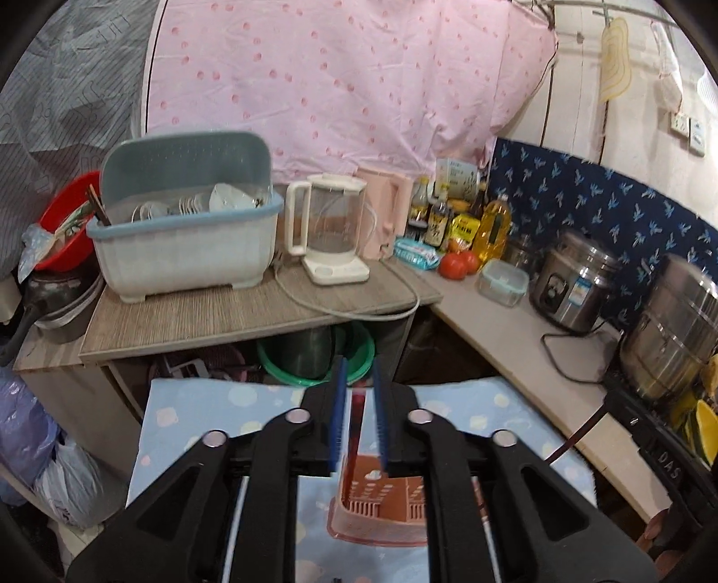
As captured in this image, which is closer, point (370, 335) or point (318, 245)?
point (318, 245)

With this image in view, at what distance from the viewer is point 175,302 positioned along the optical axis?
1.510 ft

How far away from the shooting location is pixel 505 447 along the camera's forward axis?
5.6cm

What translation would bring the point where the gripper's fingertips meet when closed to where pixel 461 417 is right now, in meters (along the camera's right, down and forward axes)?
(0.177, 0.185, 0.294)

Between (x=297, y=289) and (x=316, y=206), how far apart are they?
186 mm

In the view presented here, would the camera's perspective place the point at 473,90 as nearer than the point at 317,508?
No

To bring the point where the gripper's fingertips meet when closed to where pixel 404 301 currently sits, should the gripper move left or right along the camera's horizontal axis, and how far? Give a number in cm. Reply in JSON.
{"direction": "right", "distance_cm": 9.9}

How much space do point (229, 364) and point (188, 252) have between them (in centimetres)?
38.0

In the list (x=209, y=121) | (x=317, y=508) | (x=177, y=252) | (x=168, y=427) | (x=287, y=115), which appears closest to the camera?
(x=317, y=508)

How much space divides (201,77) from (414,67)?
0.645m

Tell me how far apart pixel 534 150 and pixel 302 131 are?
0.881m

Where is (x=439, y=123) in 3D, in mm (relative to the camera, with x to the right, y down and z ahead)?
(294, -618, 857)

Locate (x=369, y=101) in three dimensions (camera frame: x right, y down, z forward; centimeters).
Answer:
(2.9, -55.7, 67.4)

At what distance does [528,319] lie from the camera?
67.5cm

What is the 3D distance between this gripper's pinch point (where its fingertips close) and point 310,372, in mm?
671

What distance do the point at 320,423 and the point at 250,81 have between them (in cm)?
74.5

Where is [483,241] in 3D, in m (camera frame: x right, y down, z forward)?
(0.413, -0.166, 0.849)

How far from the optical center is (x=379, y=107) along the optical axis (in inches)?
27.57

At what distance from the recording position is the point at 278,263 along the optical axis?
2.069ft

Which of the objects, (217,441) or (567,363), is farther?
(567,363)

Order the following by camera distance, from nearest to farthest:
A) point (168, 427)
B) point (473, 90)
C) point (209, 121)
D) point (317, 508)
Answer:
point (317, 508) → point (168, 427) → point (209, 121) → point (473, 90)

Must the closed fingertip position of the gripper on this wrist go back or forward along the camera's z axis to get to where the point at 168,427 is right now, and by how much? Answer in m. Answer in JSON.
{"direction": "forward", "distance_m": 0.173}

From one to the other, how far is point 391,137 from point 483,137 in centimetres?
46.6

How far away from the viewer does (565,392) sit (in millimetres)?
442

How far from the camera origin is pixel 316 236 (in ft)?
2.034

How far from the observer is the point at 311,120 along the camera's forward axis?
0.639m

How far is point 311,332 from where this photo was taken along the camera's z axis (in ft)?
2.282
